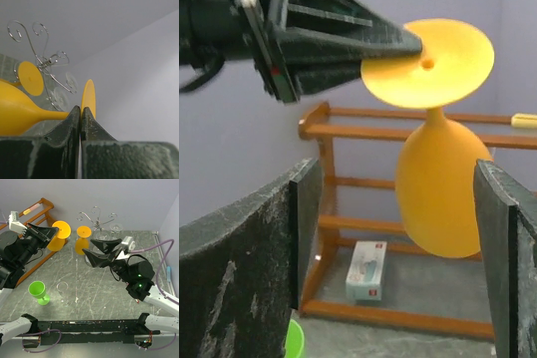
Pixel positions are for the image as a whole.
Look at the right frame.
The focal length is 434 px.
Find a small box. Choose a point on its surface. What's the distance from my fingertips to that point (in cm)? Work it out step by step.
Where the fingertips would meet: at (397, 171), depth ≈ 14.9 cm
Small box: at (365, 267), depth ≈ 71.8 cm
Forward = object depth - fingertip depth = 71.8 - 14.9 = 56.9 cm
Right of the fingertips ≈ -7.4 cm
Down from the fingertips ≈ 23.2 cm
Total distance = √(forward² + right² + down²) = √(56.9² + (-7.4)² + 23.2²) = 61.9 cm
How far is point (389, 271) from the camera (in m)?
0.767
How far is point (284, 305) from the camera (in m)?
0.105
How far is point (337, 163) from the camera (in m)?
0.782
